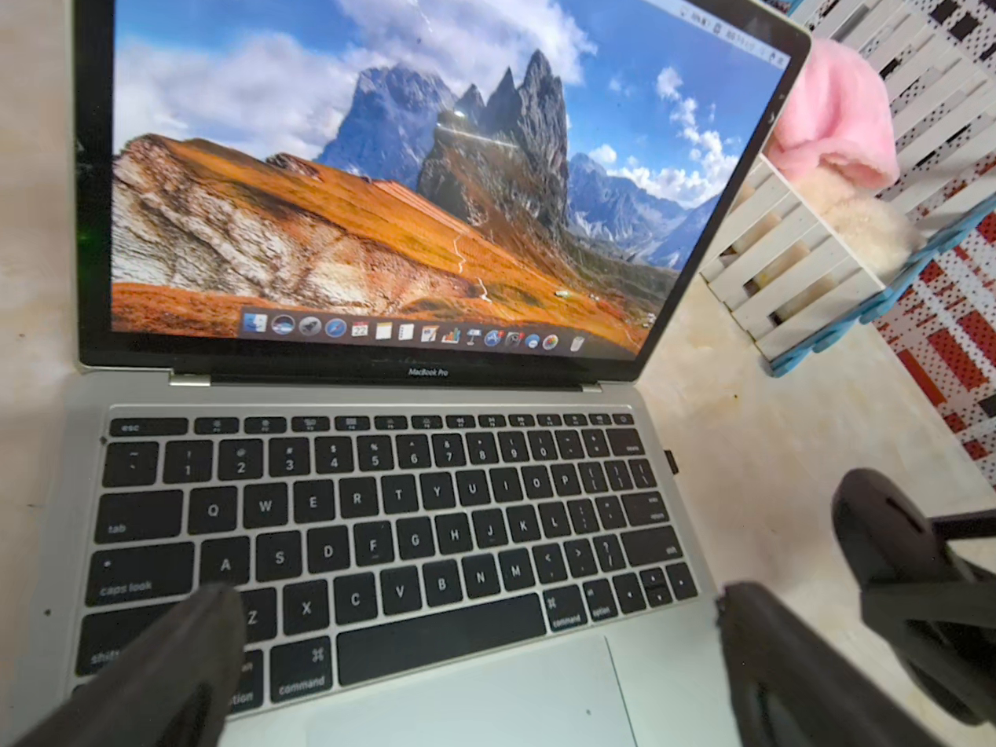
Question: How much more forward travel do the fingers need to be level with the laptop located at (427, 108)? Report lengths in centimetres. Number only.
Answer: 15.6

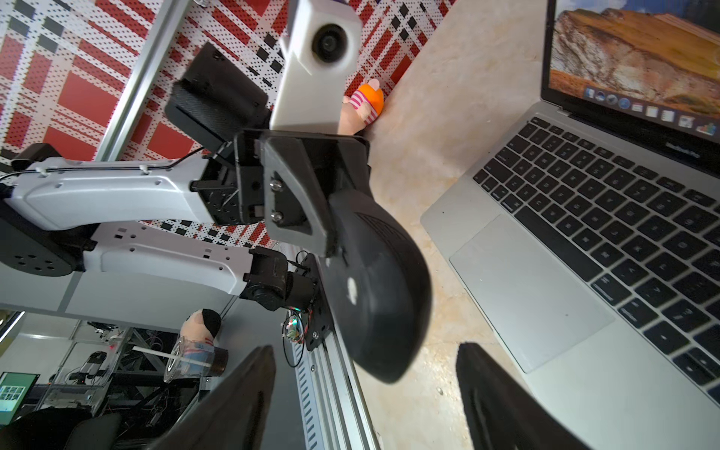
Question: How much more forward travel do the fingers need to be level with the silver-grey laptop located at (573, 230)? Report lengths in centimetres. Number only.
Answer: 15.3

